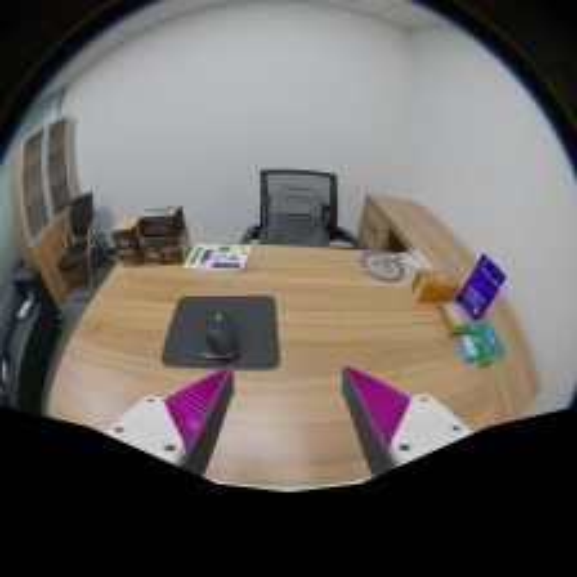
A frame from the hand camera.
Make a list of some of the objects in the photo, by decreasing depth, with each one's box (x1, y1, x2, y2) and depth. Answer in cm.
- wooden cabinet: [358, 196, 410, 252], 123.6 cm
- black office chair: [240, 170, 366, 250], 106.6 cm
- white printed paper: [183, 245, 250, 270], 70.3 cm
- brown cardboard box: [139, 227, 191, 265], 61.4 cm
- brown cardboard box: [412, 270, 461, 304], 55.9 cm
- brown cardboard box: [111, 216, 144, 265], 55.5 cm
- black mouse pad: [162, 296, 281, 368], 52.3 cm
- small brown package: [435, 301, 471, 335], 50.8 cm
- small light blue packet: [459, 335, 477, 361], 44.8 cm
- black computer mouse: [203, 314, 240, 361], 44.2 cm

